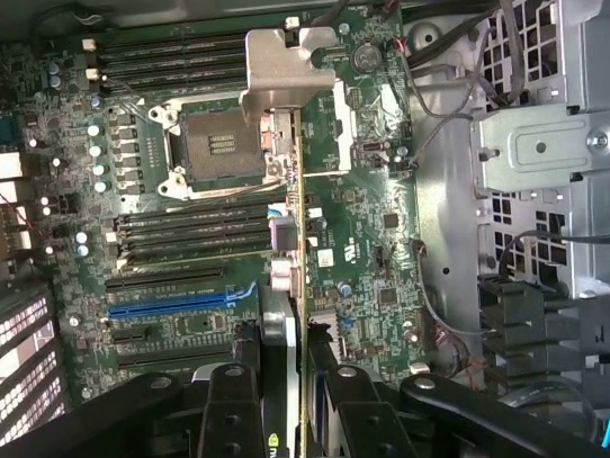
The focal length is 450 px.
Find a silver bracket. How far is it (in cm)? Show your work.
Pixel: (529, 147)
Endpoints: (542, 106), (551, 187)
Apparent size = √((551 − 542)² + (187 − 106)²) = 81 px
Real size ≈ 4.8 cm
Distance from the camera = focal length × real size / apparent size = 450 × 4.8 / 81 = 26.7 cm
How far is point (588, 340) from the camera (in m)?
0.273
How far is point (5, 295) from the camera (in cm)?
29.6
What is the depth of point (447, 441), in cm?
9.4
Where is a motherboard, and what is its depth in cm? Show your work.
Pixel: (175, 204)
Endpoints: (5, 218), (414, 192)
Apparent size = √((414 − 5)² + (218 − 192)²) = 410 px
Real size ≈ 30.1 cm
Distance from the camera = focal length × real size / apparent size = 450 × 30.1 / 410 = 33.0 cm
